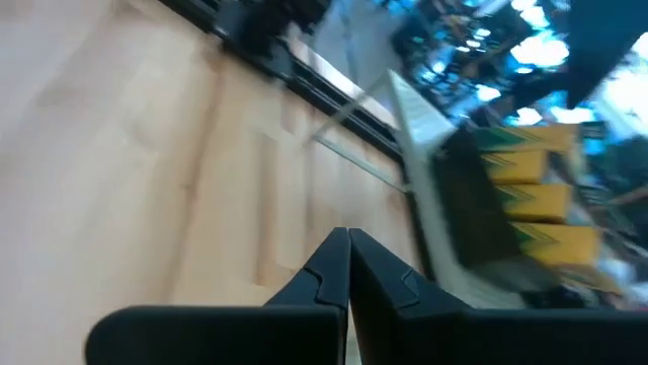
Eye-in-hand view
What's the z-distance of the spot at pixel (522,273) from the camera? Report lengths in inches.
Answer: Around 10.2 in.
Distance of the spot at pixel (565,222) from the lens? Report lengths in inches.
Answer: Around 9.2 in.
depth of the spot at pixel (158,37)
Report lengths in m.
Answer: Around 0.386 m.
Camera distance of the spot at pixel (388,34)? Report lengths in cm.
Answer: Around 461.6 cm.
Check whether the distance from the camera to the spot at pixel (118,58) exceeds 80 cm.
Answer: No.
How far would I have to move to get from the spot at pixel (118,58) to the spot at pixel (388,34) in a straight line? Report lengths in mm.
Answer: Around 4867 mm.
